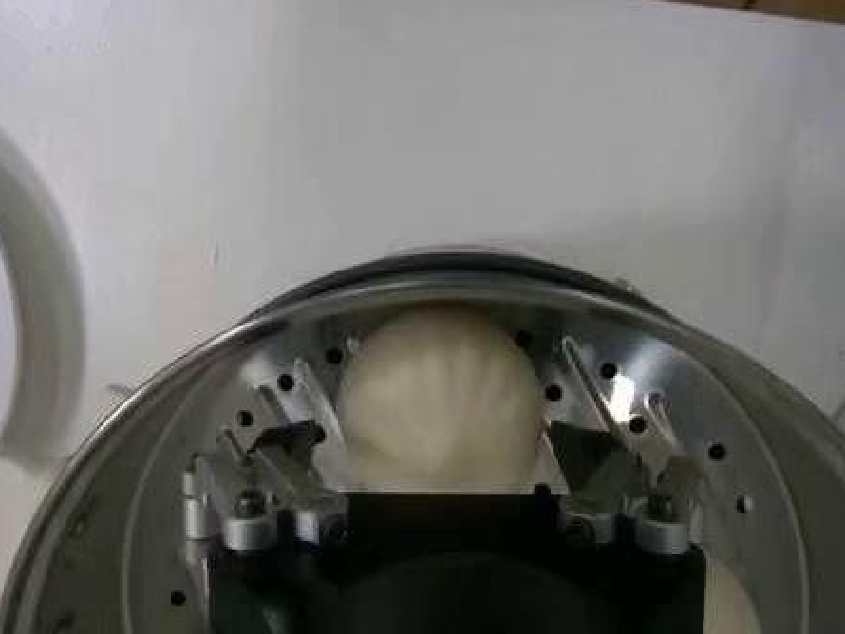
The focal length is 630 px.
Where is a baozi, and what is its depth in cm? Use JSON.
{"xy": [437, 397], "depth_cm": 20.4}
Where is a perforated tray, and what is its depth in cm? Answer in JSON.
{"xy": [739, 503], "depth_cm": 25.0}
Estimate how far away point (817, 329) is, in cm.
38.9
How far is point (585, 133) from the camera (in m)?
0.383
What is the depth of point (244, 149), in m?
0.392
